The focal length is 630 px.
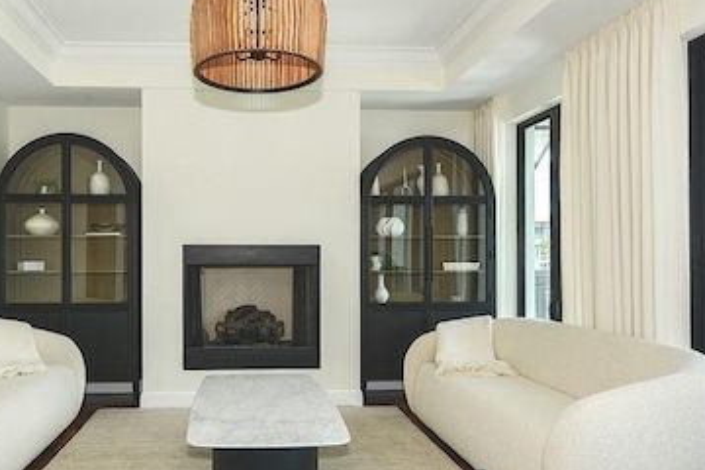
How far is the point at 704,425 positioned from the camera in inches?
104

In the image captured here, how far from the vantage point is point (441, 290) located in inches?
208

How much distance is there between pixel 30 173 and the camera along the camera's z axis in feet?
15.4

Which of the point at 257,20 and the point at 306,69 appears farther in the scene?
the point at 306,69

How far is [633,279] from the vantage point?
11.3 feet

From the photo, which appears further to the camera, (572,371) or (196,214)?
(196,214)

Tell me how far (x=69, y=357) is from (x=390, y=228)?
265cm

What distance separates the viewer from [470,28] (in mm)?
4360

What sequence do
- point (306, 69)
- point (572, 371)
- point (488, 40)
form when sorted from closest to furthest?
1. point (306, 69)
2. point (572, 371)
3. point (488, 40)

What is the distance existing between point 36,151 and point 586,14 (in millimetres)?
3893

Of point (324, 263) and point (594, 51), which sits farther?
point (324, 263)

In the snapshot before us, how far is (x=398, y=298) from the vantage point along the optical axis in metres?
5.24

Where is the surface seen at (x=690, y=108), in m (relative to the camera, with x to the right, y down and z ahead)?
(1.63, -0.62, 3.36)

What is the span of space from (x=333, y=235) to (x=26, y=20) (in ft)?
8.55

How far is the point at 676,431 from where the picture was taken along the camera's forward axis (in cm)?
257

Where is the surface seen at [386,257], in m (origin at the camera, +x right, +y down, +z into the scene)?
(0.26, 0.19, 5.26)

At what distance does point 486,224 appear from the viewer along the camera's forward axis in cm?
531

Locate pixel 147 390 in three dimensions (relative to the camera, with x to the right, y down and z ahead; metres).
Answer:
(-1.54, 1.17, 4.56)

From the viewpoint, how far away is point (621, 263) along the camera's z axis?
355 centimetres

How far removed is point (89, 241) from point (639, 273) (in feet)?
12.3

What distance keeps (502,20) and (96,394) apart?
409cm

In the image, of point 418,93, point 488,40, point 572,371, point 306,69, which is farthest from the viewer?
point 418,93

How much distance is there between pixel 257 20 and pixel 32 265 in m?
3.26
